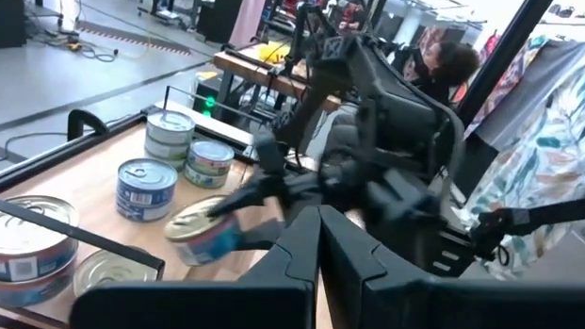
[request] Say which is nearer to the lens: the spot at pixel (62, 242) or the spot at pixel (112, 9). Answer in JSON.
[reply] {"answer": "spot at pixel (62, 242)"}
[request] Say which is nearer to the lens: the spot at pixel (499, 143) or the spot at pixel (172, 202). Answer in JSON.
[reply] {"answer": "spot at pixel (172, 202)"}
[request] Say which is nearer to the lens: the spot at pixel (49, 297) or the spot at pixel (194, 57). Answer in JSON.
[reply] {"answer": "spot at pixel (49, 297)"}
